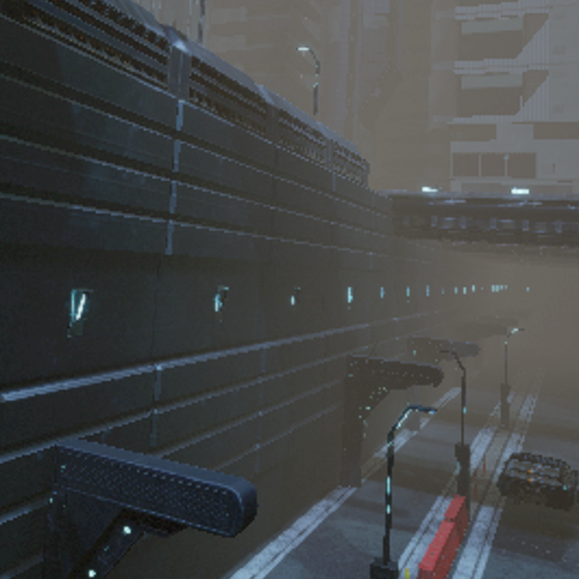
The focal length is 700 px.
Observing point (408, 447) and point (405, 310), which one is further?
point (405, 310)

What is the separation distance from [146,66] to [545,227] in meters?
23.7

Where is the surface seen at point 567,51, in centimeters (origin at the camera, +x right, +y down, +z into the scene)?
(2730, -2407, 6992)

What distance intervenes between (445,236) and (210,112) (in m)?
20.1

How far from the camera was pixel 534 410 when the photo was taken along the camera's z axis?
51.0 m

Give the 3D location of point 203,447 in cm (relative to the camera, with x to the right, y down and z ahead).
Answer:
(-221, 369, 1796)

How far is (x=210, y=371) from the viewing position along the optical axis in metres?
17.9

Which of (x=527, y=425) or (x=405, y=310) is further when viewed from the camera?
(x=527, y=425)

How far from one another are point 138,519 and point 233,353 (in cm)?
753

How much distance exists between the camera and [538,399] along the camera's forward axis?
55.8m

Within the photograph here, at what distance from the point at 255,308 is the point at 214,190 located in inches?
175

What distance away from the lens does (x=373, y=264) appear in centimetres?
3267

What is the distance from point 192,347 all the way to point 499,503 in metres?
17.0

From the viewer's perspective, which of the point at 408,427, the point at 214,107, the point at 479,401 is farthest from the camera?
the point at 479,401

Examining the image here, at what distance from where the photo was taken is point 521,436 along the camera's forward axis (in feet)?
139

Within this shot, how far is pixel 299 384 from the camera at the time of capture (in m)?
24.3

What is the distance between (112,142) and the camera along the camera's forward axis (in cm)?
1300

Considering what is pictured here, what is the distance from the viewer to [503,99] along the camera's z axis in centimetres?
7268

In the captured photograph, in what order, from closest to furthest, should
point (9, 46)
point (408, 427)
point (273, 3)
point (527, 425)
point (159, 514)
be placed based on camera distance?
1. point (9, 46)
2. point (159, 514)
3. point (408, 427)
4. point (527, 425)
5. point (273, 3)

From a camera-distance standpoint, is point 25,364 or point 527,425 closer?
point 25,364

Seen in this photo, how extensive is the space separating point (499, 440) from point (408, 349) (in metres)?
6.34

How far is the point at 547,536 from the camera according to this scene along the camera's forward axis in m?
26.6

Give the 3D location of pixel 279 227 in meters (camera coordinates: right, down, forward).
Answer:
(-0.37, -2.03, 21.62)
